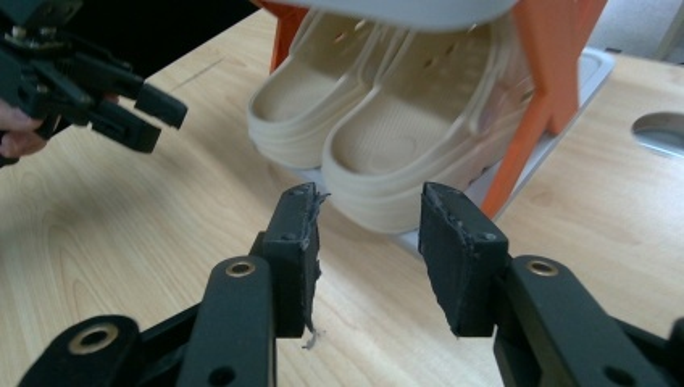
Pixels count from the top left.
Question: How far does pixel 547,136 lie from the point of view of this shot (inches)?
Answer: 10.5 inches.

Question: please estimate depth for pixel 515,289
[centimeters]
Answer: 6.7 centimeters.

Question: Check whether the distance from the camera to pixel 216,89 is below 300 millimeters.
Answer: No.

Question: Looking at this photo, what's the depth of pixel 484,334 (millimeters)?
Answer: 78 millimeters.

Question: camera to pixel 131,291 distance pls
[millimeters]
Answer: 273 millimeters.

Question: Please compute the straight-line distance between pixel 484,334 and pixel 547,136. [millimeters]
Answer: 238 millimeters.

